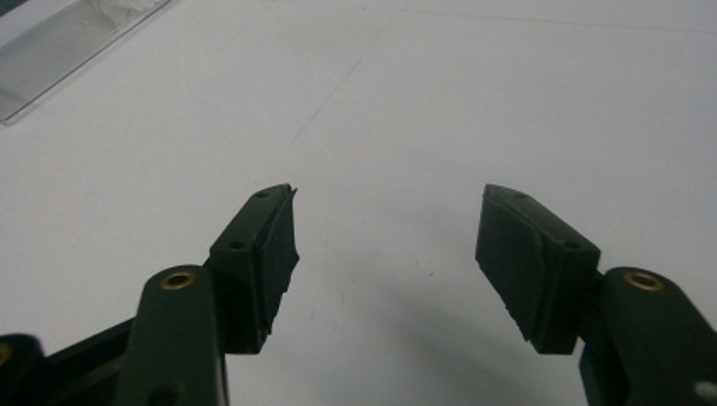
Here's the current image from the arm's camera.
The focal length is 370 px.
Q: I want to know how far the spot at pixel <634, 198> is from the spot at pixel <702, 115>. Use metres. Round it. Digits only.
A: 0.06
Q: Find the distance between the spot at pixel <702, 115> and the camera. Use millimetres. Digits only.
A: 156
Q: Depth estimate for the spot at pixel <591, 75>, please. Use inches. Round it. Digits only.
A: 7
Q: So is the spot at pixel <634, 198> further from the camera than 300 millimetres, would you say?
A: nope
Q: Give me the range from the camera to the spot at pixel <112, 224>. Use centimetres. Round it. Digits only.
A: 19
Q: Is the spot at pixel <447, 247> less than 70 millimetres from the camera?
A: nope
